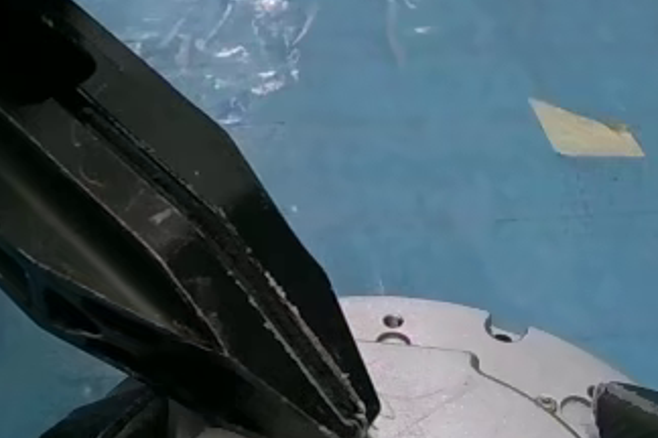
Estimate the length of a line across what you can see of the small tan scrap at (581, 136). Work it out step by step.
True span: about 2.9 cm
Opposite edges: (540, 124), (642, 154)
Span in the image = sqrt((642 - 540)^2 + (154 - 124)^2) = 106 px
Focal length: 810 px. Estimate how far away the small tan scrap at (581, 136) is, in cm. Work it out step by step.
Depth = focal length * true span / span in the image = 810 * 2.9 / 106 = 22.2 cm
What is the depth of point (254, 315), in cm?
8.6
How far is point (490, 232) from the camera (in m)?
0.198
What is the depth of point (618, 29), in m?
0.266
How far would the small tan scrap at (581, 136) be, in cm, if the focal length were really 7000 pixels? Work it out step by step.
Depth = focal length * true span / span in the image = 7000 * 2.9 / 106 = 191.5 cm
